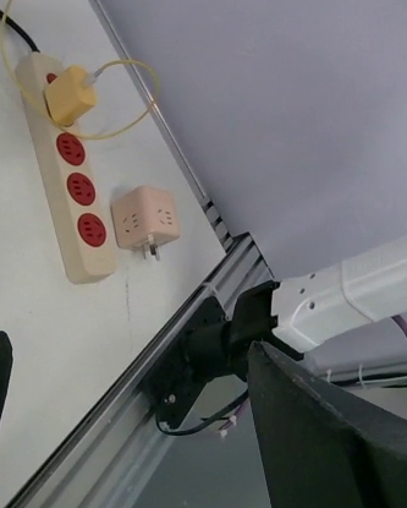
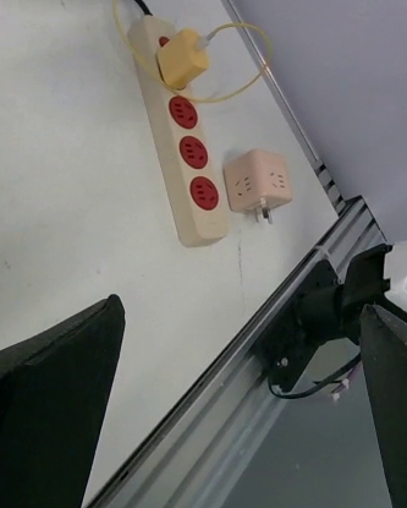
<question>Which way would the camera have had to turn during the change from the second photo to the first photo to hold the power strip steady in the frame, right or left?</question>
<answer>Left</answer>
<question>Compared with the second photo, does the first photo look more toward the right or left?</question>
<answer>Right</answer>
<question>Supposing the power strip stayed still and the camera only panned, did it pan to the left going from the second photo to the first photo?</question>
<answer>No</answer>
